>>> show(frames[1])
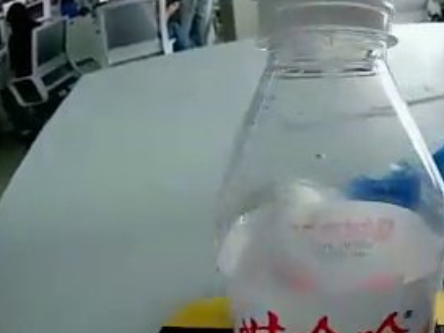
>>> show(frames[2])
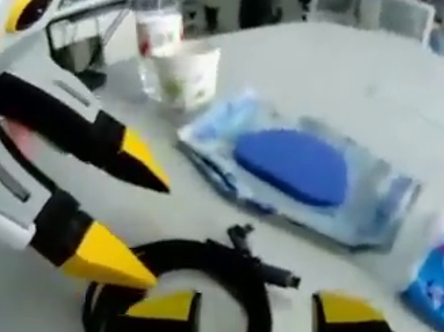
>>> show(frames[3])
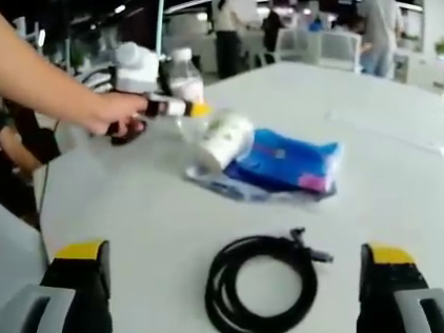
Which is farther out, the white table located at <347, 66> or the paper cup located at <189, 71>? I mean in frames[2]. the white table
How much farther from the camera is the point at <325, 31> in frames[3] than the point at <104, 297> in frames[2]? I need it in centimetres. 158.6cm
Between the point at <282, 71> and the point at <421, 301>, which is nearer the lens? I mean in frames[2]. the point at <421, 301>
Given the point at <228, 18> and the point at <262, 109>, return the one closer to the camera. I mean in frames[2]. the point at <262, 109>
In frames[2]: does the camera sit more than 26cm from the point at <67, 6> yes
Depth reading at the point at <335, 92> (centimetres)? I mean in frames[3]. 60.6cm
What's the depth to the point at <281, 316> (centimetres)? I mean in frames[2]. 14.6cm
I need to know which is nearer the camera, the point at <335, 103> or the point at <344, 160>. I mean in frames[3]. the point at <344, 160>
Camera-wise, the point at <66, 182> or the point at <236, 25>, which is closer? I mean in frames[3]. the point at <66, 182>
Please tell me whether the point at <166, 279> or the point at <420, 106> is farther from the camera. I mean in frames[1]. the point at <420, 106>
